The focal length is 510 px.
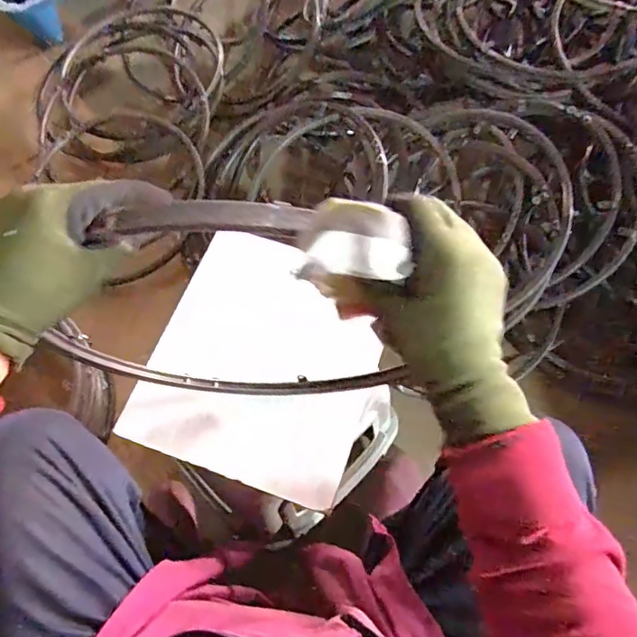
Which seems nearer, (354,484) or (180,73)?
(354,484)

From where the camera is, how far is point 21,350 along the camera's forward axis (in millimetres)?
299

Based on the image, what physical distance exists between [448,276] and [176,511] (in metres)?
0.712

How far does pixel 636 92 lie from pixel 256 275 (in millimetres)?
805

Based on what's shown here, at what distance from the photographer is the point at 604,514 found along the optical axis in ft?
3.293

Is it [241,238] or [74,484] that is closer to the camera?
[74,484]

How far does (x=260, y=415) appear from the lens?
2.109 ft

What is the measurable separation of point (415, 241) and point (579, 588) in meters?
0.201

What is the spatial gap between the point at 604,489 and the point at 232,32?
56.96 inches

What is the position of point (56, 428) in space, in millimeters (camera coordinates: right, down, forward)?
(-249, 104, 488)

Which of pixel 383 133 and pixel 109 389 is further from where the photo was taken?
pixel 383 133

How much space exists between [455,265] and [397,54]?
113.8cm

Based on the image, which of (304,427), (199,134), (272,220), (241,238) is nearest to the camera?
(272,220)

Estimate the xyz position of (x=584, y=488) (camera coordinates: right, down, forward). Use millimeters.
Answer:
(234, 150, 452)

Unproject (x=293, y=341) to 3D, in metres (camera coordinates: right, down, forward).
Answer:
(-0.036, 0.033, 0.741)

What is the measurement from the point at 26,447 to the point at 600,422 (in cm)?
97.3

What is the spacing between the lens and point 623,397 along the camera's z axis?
0.963 meters

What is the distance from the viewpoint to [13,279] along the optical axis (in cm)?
28.6

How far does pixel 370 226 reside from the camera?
28.5 centimetres

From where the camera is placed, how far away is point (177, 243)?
104.5 centimetres

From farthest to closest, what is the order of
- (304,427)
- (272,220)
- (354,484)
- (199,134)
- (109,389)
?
(199,134)
(109,389)
(354,484)
(304,427)
(272,220)

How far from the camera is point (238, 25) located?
1412 mm

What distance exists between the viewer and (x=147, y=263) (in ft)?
3.335
